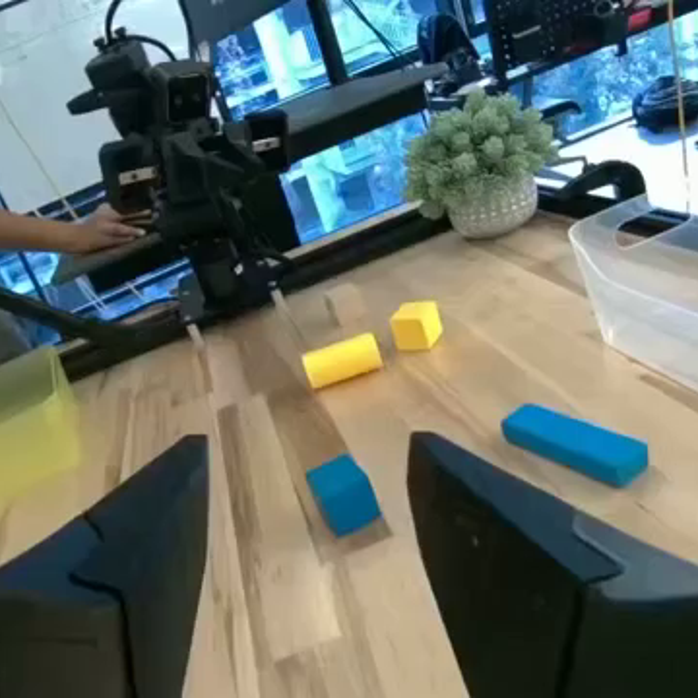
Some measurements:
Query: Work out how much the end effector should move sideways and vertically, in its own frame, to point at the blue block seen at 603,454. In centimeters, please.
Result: right: 16.7cm, then down: 10.8cm
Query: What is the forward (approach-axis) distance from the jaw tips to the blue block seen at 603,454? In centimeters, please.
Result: 18.7cm
